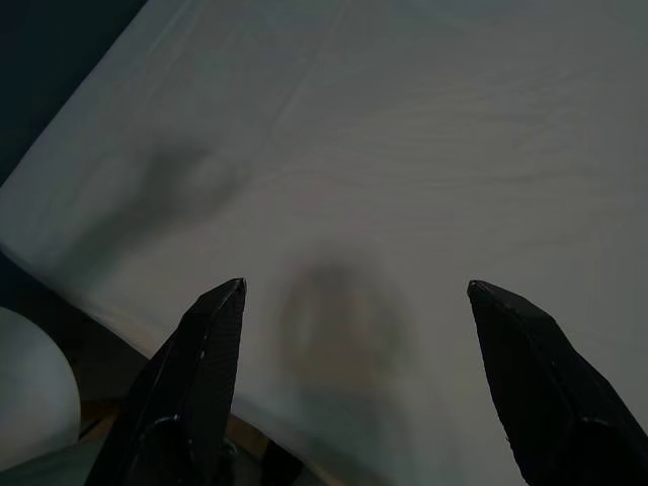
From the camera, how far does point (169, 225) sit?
1.346ft

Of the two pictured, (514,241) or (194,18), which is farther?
(194,18)

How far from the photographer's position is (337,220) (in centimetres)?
34.8

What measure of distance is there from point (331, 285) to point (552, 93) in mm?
253

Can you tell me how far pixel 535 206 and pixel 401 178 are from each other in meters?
0.11

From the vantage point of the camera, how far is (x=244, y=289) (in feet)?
0.37

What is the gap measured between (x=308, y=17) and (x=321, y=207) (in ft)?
0.99

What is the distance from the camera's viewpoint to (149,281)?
0.38 meters

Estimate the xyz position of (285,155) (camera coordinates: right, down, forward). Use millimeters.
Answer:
(-39, -81, 406)

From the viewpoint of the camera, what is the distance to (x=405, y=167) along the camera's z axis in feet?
1.16

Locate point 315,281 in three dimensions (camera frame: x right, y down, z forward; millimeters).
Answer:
(-7, 36, 325)

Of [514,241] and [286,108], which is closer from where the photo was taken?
[514,241]

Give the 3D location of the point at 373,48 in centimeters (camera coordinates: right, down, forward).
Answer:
(5.4, -20.8, 45.1)

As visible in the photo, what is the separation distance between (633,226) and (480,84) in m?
0.18

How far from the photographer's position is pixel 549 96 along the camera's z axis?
354 mm

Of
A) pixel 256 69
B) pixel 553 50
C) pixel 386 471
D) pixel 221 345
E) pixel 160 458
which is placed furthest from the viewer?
pixel 256 69

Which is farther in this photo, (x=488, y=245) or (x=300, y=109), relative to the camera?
(x=300, y=109)

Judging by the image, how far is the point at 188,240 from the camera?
0.39 meters

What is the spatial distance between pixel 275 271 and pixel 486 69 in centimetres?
27.5

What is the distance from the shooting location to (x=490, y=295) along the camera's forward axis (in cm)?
9.9

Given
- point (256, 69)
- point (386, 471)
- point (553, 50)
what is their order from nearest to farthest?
point (386, 471) → point (553, 50) → point (256, 69)

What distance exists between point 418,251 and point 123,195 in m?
0.34

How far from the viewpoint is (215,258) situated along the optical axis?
1.213ft
